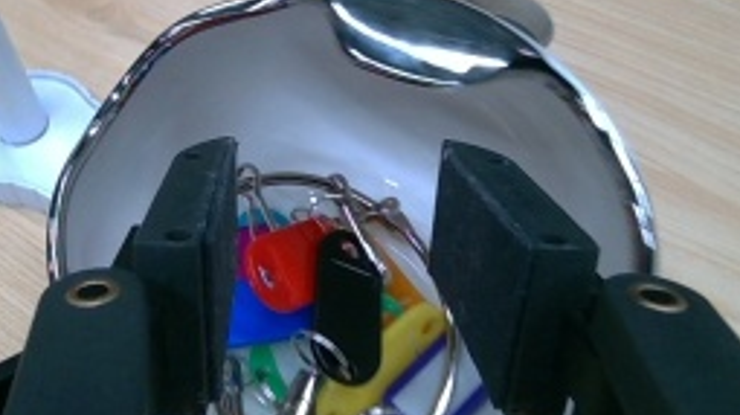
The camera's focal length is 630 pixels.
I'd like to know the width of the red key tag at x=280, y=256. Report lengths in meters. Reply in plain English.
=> The width of the red key tag at x=280, y=256 is 0.019m.
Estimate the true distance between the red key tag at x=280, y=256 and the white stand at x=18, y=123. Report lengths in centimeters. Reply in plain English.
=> The red key tag at x=280, y=256 and the white stand at x=18, y=123 are 13.0cm apart.
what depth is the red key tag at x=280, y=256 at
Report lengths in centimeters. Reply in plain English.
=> Seen from the camera, the red key tag at x=280, y=256 lies at a depth of 17.0cm.
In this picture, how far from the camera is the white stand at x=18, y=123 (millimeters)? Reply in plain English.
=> Along the camera's viewing axis, the white stand at x=18, y=123 is 241mm out.
